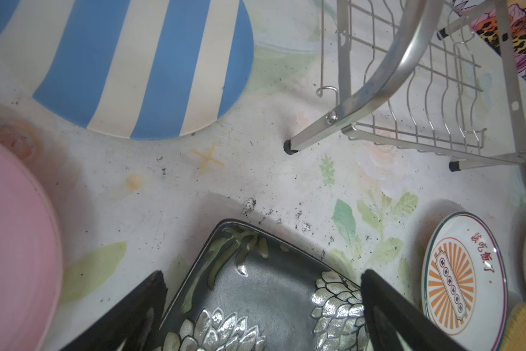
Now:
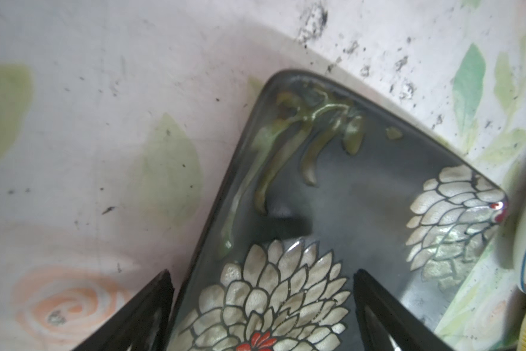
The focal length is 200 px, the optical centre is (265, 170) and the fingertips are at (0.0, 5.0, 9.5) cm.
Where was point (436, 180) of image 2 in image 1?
[322, 280]
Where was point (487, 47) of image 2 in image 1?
[348, 199]
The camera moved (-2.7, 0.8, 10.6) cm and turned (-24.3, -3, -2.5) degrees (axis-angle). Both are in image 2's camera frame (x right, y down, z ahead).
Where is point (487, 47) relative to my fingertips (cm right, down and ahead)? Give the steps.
Same point in image 1: (348, 199)
Lens distortion: small
Corrected for the turn = (348, 199) rotated by (24.3, 3, 2.5) degrees = (364, 116)
Shift in x = 364 - 487 = -123 px
Pixels from centre = 364 - 265 = 99 px
Depth = (focal length * move right - pixels from centre * move ahead) / shift = (200 * (-2.7) - 99 * 10.6) / (-123) = (-540 - 1049.4) / (-123) = -1589.4 / (-123) = 12.9 cm
Right of the camera ≈ 14.4 cm
Down from the camera ≈ -7.4 cm
Offset = (right, down, depth) - fingertips = (14.4, -7.4, 12.9) - (0.0, 5.0, 9.5) = (14.4, -12.4, 3.4) cm
Between the fingers? no
